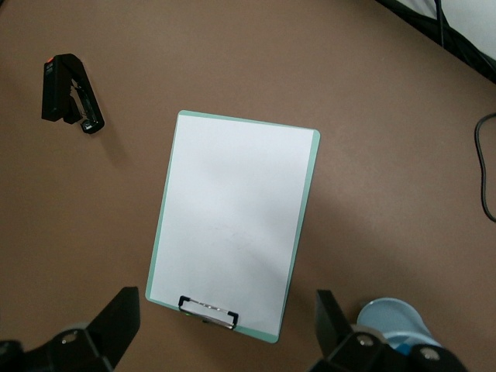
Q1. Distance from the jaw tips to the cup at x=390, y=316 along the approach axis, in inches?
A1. 6.4 in.

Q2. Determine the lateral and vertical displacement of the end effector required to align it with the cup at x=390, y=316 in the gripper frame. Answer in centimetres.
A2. Right by 17.3 cm / down by 10.7 cm.

